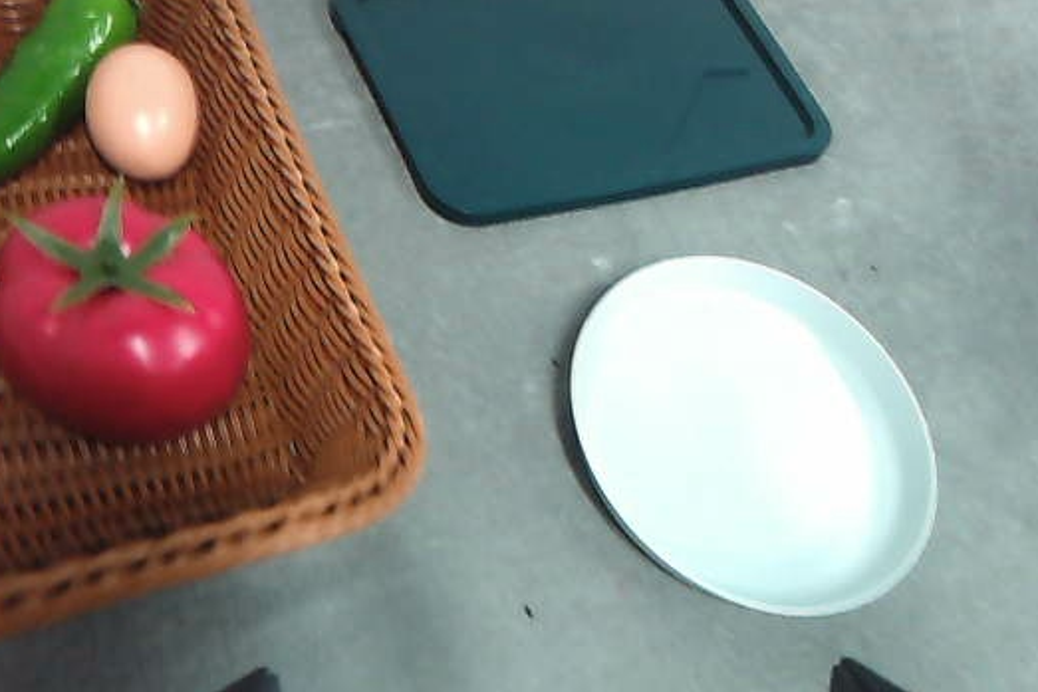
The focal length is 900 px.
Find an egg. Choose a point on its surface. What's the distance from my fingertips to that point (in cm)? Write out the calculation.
Where the fingertips would meet: at (566, 689), depth ≈ 12.3 cm
Egg: at (143, 110), depth ≈ 35.7 cm
Forward = object depth - fingertip depth = 35.7 - 12.3 = 23.4 cm
Right of the fingertips ≈ -16.4 cm
Down from the fingertips ≈ -17.3 cm
Straight-line distance = √(forward² + right² + down²) = √(23.4² + (-16.4)² + (-17.3)²) = 33.4 cm
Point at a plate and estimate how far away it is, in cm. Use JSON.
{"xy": [751, 433], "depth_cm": 43.7}
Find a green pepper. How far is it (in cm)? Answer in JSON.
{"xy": [18, 96], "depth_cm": 35.4}
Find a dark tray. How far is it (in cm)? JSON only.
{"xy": [576, 96], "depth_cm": 50.2}
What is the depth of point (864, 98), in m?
0.592
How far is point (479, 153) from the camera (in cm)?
45.8
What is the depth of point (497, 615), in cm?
36.2
